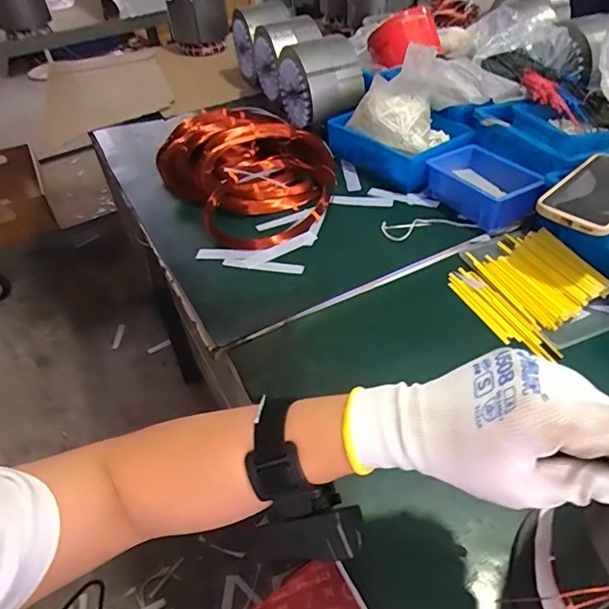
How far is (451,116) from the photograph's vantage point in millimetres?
769

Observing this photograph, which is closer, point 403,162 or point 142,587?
point 403,162

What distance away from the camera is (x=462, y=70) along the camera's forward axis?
2.420 feet

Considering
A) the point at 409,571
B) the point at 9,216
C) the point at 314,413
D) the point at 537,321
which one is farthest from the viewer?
the point at 9,216

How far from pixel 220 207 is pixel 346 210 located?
190 mm

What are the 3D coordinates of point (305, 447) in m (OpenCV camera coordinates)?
(0.001, 0.089, 0.291)

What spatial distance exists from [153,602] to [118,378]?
28.78 inches

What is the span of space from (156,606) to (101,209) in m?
1.383

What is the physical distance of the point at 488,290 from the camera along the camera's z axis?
0.570 meters

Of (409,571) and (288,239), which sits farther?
(288,239)

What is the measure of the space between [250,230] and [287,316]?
19.4 cm

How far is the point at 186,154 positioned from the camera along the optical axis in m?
0.782

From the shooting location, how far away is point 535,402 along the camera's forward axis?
227 mm

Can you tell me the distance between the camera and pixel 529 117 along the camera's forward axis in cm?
71.4

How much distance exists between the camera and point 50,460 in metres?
0.312

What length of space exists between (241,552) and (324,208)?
0.843m

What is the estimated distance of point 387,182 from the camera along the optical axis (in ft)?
2.444

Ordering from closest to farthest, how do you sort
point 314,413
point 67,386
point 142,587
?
point 314,413, point 142,587, point 67,386

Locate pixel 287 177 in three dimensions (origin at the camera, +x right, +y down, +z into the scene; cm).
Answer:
(-2.8, -20.7, 76.9)

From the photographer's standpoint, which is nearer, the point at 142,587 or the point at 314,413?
the point at 314,413

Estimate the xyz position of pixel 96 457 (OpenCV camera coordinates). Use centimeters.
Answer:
(-14.2, 10.5, 32.0)

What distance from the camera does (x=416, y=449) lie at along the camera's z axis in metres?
0.260

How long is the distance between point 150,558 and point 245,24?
48.24 inches
